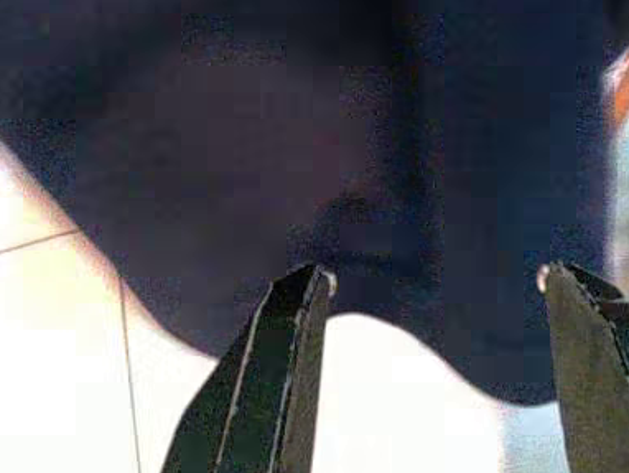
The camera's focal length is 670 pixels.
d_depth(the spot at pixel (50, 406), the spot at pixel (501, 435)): 5 inches
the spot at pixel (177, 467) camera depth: 3 inches
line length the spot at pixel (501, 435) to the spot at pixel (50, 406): 21 inches
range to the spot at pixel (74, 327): 35 inches
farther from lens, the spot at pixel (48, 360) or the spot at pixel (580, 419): the spot at pixel (48, 360)
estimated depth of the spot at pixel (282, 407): 3 inches
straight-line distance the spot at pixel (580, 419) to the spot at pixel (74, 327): 34 inches
